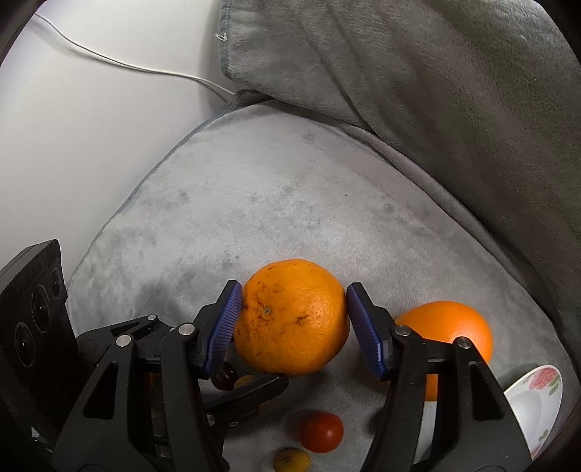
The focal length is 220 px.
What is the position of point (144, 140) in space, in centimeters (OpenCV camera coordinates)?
(-19.3, -11.6, 22.9)

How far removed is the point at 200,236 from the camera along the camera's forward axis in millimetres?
197

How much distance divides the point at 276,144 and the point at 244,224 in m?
0.095

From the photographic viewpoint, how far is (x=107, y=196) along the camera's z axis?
227mm

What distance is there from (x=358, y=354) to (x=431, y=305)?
0.063m

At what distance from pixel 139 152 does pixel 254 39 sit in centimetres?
19.9

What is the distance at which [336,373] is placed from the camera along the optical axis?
13.2cm

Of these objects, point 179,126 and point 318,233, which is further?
point 179,126

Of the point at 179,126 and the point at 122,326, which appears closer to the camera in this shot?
the point at 122,326

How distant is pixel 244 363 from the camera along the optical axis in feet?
0.475

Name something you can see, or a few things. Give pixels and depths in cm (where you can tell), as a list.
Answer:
- dark cherry-like fruit (223,377): 13.1 cm
- red tomato-like fruit (321,432)
- grey cushion (290,200): 19.5 cm
- large orange (290,320): 10.2 cm
- small yellow fruit (291,460)
- white cable (126,65)

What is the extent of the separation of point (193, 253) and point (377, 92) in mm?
215

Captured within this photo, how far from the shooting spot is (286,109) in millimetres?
246

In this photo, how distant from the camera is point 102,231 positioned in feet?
0.760

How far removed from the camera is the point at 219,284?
175mm

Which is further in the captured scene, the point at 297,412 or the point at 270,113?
the point at 270,113

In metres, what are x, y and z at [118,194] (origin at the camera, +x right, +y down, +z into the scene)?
(-0.241, -0.049, 0.239)

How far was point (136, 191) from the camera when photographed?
9.84 inches
